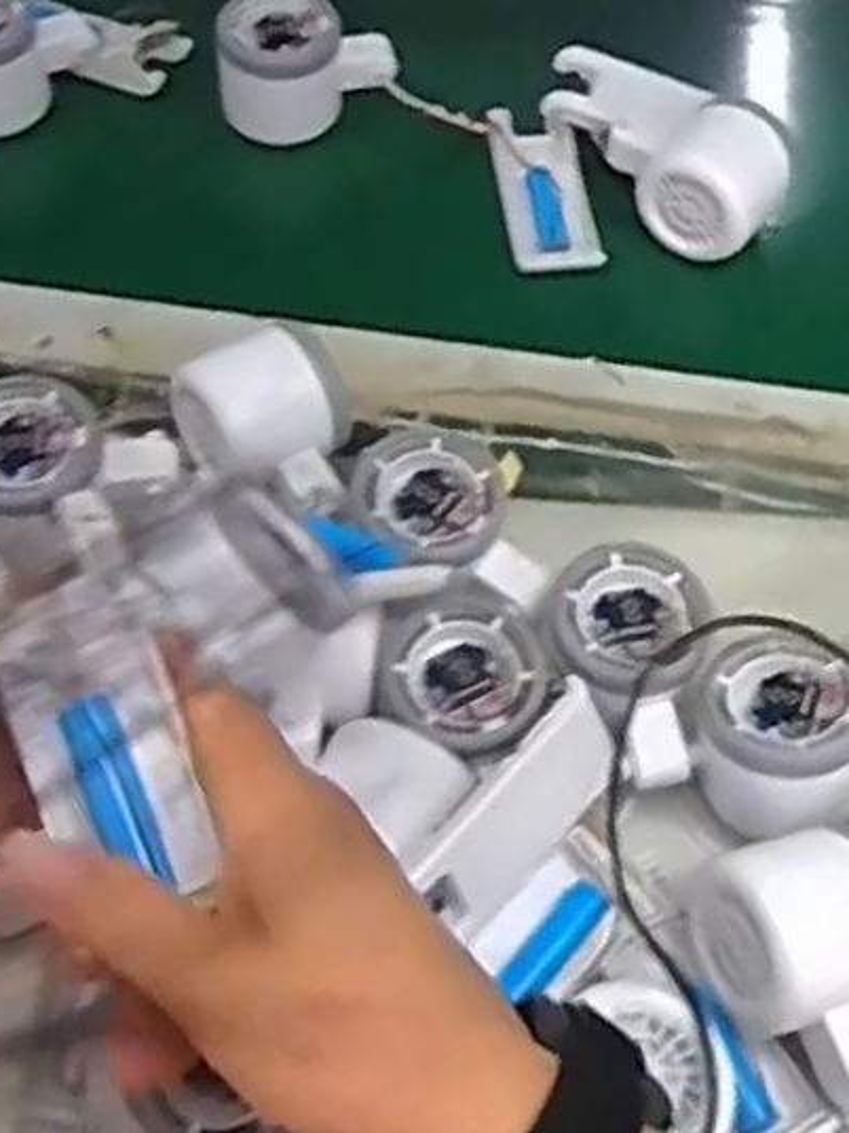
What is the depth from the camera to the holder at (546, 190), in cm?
66.8
